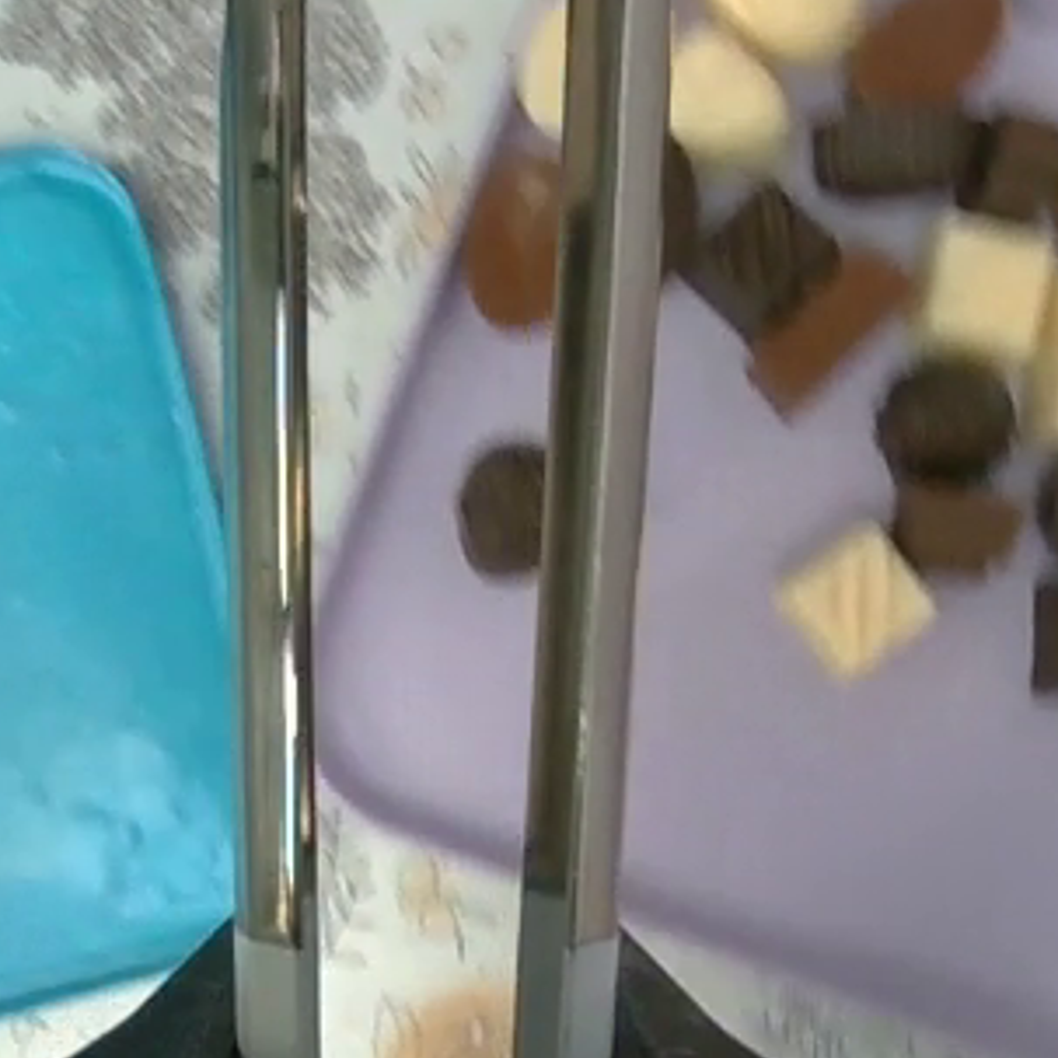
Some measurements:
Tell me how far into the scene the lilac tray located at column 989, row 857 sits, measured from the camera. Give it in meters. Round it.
0.33 meters.
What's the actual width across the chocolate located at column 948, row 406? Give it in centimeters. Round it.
3 centimeters.
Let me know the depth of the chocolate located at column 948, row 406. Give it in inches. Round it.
12 inches.
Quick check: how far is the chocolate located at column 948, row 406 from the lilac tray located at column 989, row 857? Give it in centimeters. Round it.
10 centimeters.
